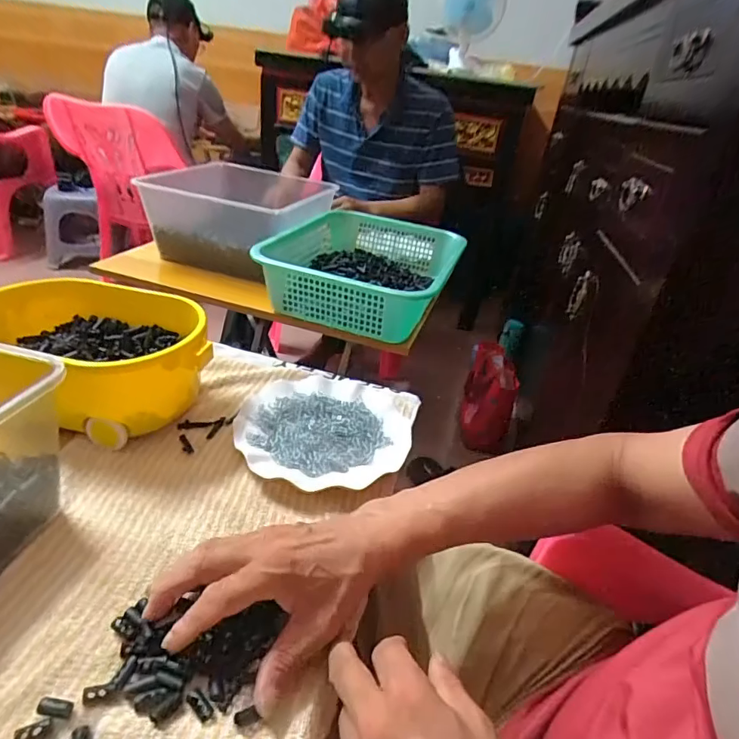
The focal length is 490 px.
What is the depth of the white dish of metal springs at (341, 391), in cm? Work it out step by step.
Edge pixels: (233, 433), (412, 433)
True span ≈ 19.9 cm
Span in the image = 412 - 233 = 179 px
Distance = focal length · true span / span in the image = 490 · 19.9 / 179 = 54.5 cm
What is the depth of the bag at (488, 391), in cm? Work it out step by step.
Edge pixels: (500, 345), (475, 452)
True span ≈ 31.4 cm
Span in the image = √((500 - 475)² + (452 - 345)²) = 110 px
Distance = focal length · true span / span in the image = 490 · 31.4 / 110 = 139.9 cm
